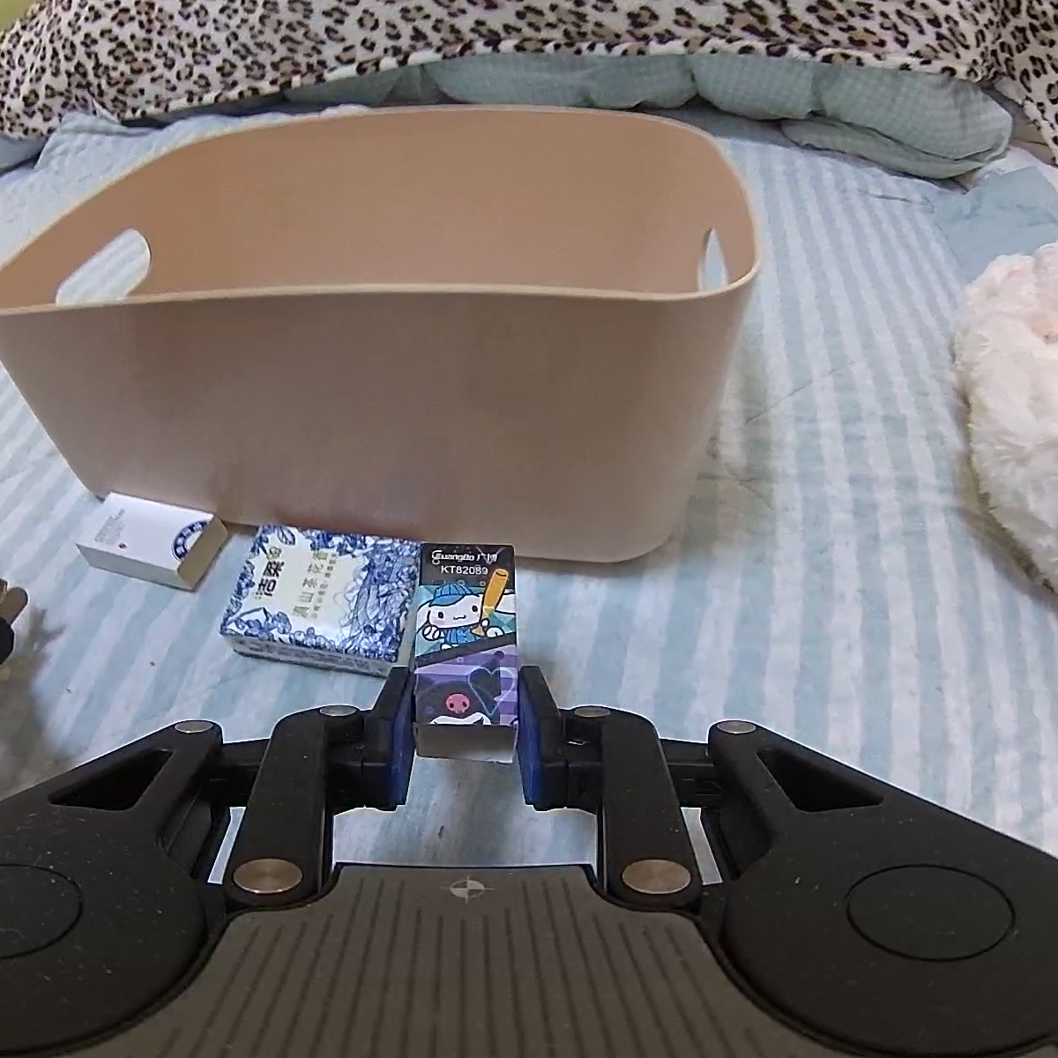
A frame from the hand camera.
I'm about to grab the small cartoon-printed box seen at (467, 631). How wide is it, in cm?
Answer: 2.0 centimetres
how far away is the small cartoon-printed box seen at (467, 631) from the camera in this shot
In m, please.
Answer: 0.132 metres
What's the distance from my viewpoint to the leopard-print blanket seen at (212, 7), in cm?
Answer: 56.5 centimetres
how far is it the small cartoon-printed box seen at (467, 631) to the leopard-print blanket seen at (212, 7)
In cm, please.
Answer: 84.4 centimetres
